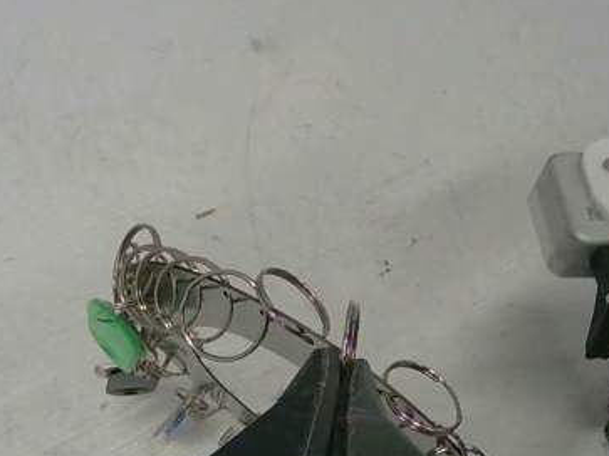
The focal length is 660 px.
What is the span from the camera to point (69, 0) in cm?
45.8

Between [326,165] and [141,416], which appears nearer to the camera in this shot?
[141,416]

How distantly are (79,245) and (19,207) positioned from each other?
4.2cm

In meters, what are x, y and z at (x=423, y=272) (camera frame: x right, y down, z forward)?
(0.074, 0.027, 0.402)

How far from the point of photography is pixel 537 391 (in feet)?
1.238

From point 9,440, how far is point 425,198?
27.5 cm

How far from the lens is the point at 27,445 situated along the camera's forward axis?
343mm

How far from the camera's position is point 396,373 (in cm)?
37.4

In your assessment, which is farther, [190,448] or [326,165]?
[326,165]

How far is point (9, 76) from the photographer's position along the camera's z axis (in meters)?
0.431

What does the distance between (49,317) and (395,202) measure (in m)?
0.214

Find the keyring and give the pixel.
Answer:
(232, 312)

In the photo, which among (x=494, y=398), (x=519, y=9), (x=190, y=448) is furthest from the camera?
(x=519, y=9)

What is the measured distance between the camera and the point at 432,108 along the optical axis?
0.452 meters

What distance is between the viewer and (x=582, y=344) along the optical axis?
15.41 inches

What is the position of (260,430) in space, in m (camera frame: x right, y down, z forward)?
(-0.006, 0.030, 0.096)

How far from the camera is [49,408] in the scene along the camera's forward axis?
351mm

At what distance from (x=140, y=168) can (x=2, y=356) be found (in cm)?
13.2
